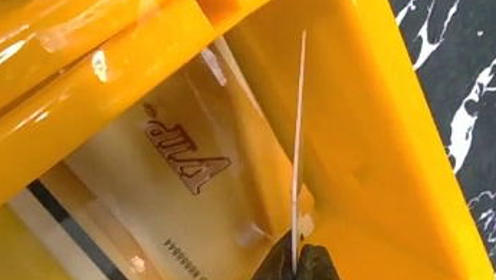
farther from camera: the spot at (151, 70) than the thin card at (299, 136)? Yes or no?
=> no
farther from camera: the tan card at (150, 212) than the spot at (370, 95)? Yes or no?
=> yes
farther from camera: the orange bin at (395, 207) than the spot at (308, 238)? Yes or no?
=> no
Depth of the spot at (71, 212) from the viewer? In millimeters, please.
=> Close to 182 mm.
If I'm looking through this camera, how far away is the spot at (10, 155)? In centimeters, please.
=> Maybe 9.8 cm.
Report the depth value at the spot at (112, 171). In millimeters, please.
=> Approximately 183 mm.
